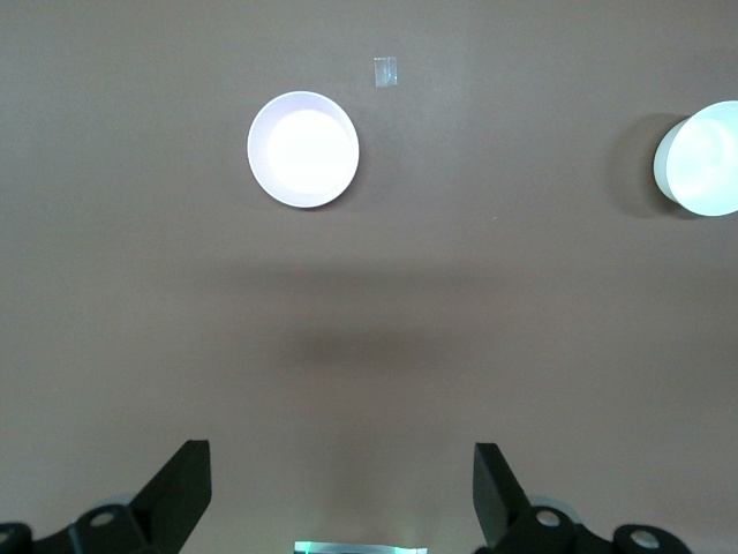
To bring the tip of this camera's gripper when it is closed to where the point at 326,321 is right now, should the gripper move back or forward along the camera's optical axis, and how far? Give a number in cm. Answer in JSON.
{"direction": "forward", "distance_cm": 40.0}

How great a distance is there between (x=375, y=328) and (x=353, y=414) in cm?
12.6

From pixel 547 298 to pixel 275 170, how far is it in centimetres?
36.4

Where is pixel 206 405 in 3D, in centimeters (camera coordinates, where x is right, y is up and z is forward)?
(-22.1, -16.5, 59.4)

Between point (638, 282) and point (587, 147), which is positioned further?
point (638, 282)

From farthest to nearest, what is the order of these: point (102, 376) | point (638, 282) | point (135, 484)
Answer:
point (135, 484), point (102, 376), point (638, 282)

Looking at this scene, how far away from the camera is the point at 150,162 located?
1.698 feet

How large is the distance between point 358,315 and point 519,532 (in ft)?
1.525

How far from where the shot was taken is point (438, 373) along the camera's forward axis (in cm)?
58.0

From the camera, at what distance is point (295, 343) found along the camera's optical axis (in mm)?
572

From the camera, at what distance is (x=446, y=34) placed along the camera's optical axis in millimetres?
483

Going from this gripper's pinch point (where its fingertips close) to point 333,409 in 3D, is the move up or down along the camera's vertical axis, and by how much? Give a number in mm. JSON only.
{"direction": "down", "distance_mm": 107}

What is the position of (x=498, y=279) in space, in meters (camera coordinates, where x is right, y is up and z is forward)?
(0.155, 0.003, 0.549)

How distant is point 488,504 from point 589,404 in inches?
21.03

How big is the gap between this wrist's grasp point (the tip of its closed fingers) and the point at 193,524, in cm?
5.4

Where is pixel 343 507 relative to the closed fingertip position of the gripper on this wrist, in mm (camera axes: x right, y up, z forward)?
(-32, -258, 468)

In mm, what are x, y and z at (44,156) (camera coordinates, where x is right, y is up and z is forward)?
(-383, 146, 516)

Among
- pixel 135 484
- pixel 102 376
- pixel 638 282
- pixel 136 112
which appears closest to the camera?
pixel 136 112

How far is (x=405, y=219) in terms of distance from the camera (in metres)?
0.532

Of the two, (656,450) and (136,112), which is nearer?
(136,112)

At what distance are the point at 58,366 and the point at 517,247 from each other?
60.9 centimetres

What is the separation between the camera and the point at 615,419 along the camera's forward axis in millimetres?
595

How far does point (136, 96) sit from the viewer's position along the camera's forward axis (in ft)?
1.640

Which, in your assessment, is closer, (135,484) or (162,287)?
(162,287)

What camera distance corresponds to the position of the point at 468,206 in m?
0.528

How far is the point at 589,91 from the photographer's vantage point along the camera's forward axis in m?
0.496

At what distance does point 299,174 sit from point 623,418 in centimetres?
52.7
